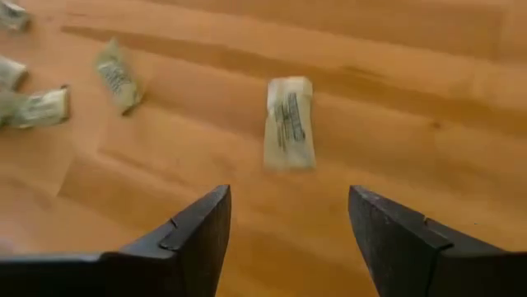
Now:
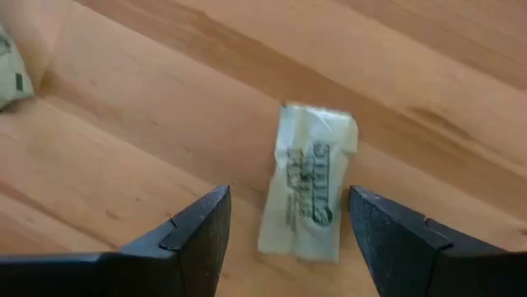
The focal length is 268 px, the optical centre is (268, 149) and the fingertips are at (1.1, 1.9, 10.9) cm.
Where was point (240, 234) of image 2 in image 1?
[252, 159]
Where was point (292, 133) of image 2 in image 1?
[275, 94]
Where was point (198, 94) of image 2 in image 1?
[224, 85]
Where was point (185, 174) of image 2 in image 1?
[220, 129]
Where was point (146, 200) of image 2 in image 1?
[199, 149]
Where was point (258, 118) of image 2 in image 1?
[256, 90]
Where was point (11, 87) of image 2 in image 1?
[131, 98]
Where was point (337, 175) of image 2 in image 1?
[304, 109]
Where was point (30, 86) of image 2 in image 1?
[139, 97]
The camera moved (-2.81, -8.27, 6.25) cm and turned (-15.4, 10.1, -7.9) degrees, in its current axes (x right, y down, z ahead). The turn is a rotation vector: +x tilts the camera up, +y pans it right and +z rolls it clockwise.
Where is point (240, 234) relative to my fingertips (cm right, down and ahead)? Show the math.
Same point in image 1: (252, 159)
Lens distortion: small
Without the rotation = (252, 159) rotated by (15.4, -10.1, 7.9) degrees = (206, 79)
Parallax in y = 79 - 234 = -155 px
Pixels from centre = 79 - 149 = -70 px
Depth = (focal length · move down - pixels from centre · move ahead) / parallax = (268 · (-8.27) - (-70) · 6.25) / (-155) = (-2216.36 - (-437.5)) / (-155) = -1778.86 / (-155) = 11.5 cm
Right of the camera = (x - centre x) · depth / focal length = (240 - 268) · 11.5 / 268 = -1.2 cm
Down from the camera = (y - centre y) · depth / focal length = (234 - 149) · 11.5 / 268 = 3.6 cm
From the fingertips = (right, down, depth) - fingertips = (-1.2, 3.6, 11.5) - (1.1, 1.9, 10.9) = (-2.3, 1.7, 0.6) cm
Between the fingers? no
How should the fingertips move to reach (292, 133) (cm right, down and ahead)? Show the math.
Same point in image 1: (275, 94)
Lens distortion: small
Without the rotation = (275, 94) rotated by (15.4, -10.1, 7.9) degrees = (239, 10)
Parallax in y = 10 - 133 = -123 px
Pixels from centre = 10 - 149 = -139 px
Depth = (focal length · move down - pixels from centre · move ahead) / parallax = (268 · (-8.27) - (-139) · 6.25) / (-123) = (-2216.36 - (-868.75)) / (-123) = -1347.61 / (-123) = 11.0 cm
Right of the camera = (x - centre x) · depth / focal length = (292 - 268) · 11.0 / 268 = 1.0 cm
Down from the camera = (y - centre y) · depth / focal length = (133 - 149) · 11.0 / 268 = -0.7 cm
From the fingertips = (right, down, depth) - fingertips = (1.0, -0.7, 11.0) - (1.1, 1.9, 10.9) = (-0.1, -2.6, 0.1) cm
Between the fingers? no
